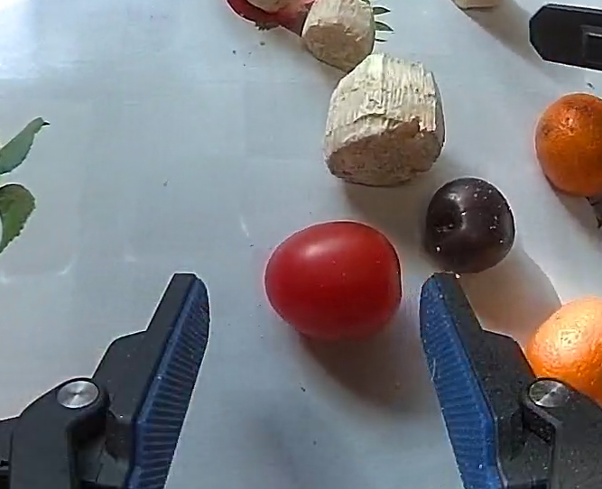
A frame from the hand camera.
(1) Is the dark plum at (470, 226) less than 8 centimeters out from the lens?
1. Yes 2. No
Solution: 2. No
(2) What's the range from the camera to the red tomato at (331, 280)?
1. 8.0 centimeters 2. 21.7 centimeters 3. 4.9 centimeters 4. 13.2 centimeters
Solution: 4. 13.2 centimeters
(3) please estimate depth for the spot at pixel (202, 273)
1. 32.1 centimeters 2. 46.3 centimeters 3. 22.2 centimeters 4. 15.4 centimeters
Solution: 4. 15.4 centimeters
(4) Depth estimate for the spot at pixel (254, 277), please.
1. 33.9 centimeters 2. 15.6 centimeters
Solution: 2. 15.6 centimeters
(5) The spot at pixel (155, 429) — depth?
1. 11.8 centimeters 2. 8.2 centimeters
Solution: 2. 8.2 centimeters
